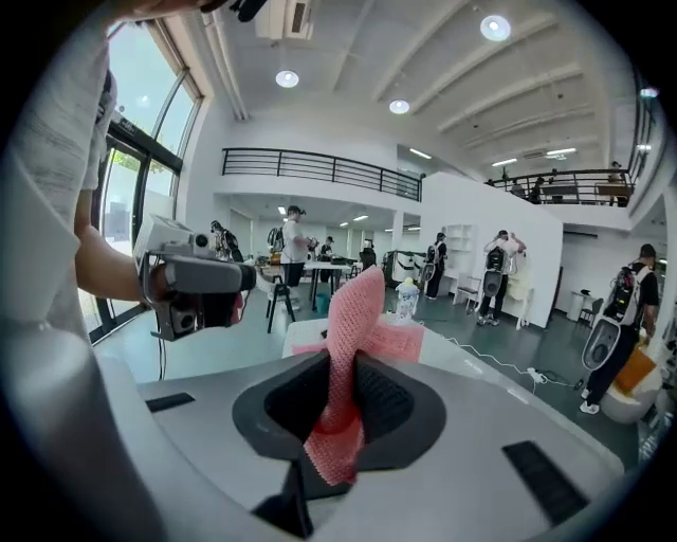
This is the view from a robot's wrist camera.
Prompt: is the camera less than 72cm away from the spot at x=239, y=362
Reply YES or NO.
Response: NO

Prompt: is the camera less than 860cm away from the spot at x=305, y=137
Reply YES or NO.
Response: YES

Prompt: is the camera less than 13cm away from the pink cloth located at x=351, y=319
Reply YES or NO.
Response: YES

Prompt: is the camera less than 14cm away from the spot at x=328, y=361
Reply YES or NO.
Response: YES

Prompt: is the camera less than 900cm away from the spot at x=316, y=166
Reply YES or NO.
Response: YES

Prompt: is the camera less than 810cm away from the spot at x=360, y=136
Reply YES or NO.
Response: YES

